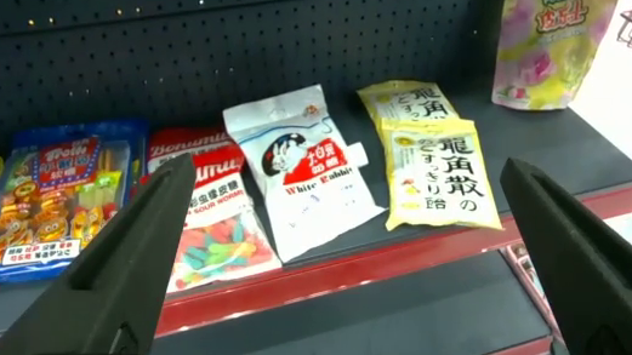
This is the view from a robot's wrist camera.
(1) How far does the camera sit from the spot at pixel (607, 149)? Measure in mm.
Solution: 571 mm
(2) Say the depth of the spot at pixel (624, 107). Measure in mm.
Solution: 784 mm
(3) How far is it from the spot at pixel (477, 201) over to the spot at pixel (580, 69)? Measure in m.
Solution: 0.313 m
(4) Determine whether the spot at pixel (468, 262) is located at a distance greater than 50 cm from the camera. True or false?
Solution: True
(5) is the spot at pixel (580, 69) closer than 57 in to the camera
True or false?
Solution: True
